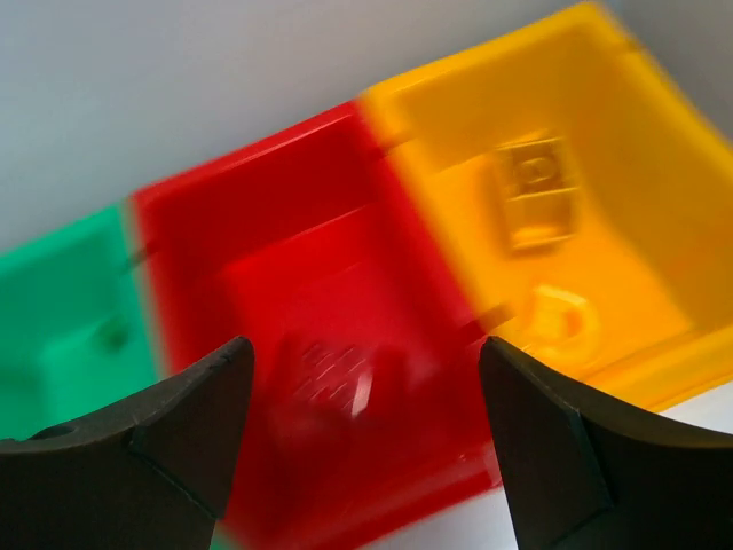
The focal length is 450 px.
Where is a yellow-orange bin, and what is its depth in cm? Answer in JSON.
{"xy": [620, 298], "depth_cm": 23.1}
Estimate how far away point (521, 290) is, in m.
0.239
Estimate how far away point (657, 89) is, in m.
0.192
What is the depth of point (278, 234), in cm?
26.4
